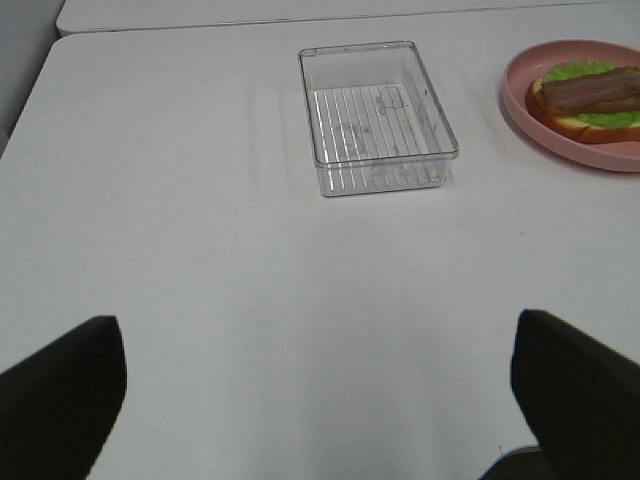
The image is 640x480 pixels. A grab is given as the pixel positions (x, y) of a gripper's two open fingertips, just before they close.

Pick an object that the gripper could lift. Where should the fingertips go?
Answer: [[406, 118], [452, 115]]

